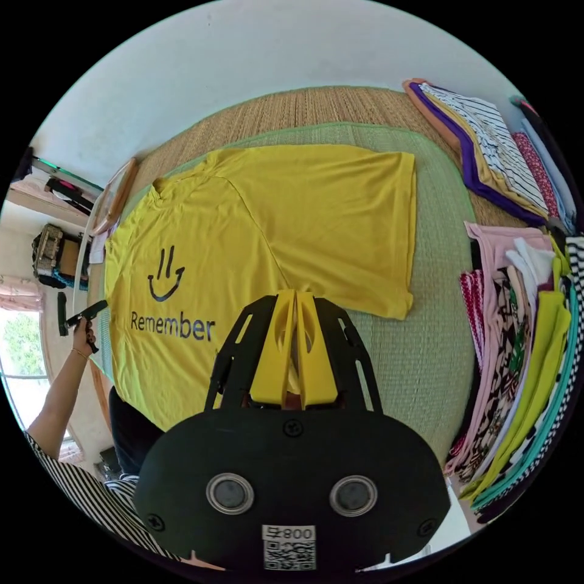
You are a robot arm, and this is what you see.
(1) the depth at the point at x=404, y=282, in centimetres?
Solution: 22.2 cm
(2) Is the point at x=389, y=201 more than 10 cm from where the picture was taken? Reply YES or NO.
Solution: YES
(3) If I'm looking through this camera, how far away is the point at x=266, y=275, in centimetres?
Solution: 27.6 cm
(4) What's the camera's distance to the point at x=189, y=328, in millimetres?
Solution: 306 mm
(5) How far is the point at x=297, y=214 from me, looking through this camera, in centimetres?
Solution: 27.3 cm
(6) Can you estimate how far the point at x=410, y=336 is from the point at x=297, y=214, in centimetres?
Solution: 26.7 cm
